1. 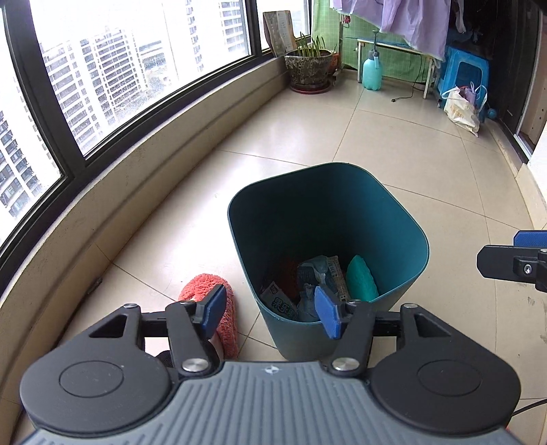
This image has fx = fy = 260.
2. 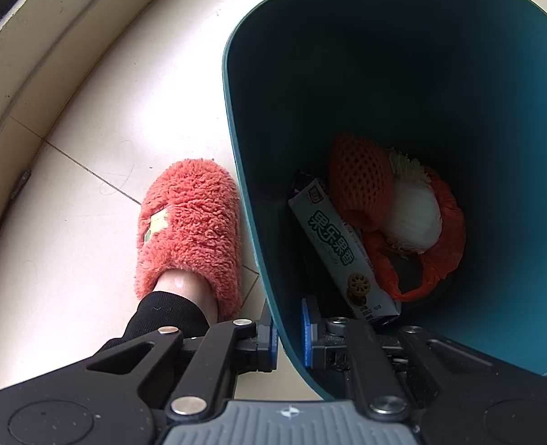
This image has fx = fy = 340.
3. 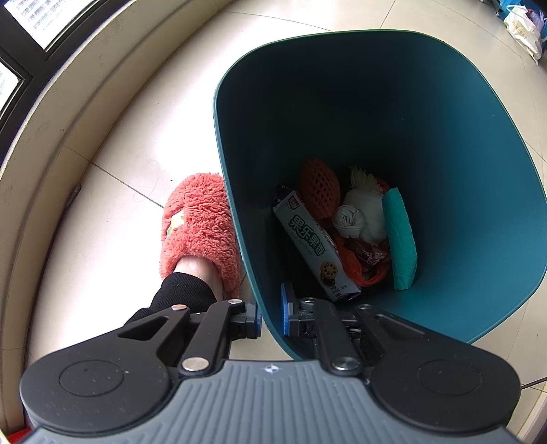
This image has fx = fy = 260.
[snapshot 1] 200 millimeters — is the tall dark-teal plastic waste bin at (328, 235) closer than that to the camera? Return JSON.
{"answer": false}
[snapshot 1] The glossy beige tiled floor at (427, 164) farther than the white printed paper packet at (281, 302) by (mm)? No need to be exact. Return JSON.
{"answer_mm": 379}
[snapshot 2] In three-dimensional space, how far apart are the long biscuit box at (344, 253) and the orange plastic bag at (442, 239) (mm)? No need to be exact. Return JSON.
{"answer_mm": 122}
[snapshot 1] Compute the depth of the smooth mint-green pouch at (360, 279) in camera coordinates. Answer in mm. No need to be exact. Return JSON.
{"answer_mm": 441}
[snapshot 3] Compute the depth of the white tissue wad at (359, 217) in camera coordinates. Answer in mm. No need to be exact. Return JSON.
{"answer_mm": 337}
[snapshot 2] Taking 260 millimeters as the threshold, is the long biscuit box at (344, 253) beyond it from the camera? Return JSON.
{"answer": true}
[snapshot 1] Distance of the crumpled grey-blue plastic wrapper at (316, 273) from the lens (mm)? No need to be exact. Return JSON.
{"answer_mm": 446}
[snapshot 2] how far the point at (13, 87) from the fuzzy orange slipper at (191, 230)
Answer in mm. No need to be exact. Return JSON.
{"answer_mm": 429}
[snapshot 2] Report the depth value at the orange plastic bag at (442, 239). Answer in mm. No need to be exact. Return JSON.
{"answer_mm": 361}
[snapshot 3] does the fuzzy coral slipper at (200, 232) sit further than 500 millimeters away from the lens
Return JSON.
{"answer": false}
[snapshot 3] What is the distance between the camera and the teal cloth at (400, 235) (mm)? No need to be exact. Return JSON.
{"answer_mm": 306}
